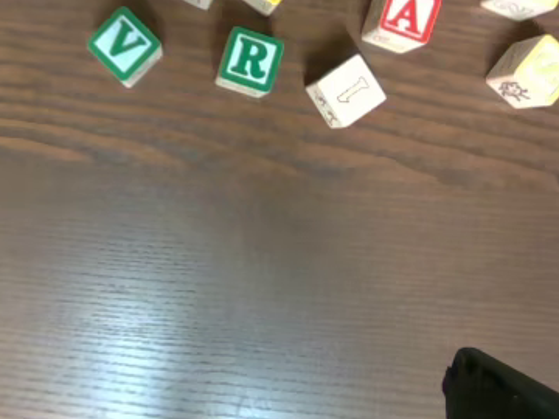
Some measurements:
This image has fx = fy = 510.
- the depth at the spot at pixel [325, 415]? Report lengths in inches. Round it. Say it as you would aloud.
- fourteen inches
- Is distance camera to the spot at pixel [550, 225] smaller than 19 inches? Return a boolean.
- true
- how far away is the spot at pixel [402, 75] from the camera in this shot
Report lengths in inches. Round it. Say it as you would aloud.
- thirteen inches
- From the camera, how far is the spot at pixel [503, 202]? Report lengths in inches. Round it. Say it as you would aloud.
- fourteen inches
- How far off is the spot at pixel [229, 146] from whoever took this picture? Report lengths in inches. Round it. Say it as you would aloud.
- twelve inches
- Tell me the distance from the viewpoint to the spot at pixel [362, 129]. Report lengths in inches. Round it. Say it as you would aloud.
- thirteen inches
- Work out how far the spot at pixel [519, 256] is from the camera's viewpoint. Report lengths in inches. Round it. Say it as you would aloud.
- fourteen inches
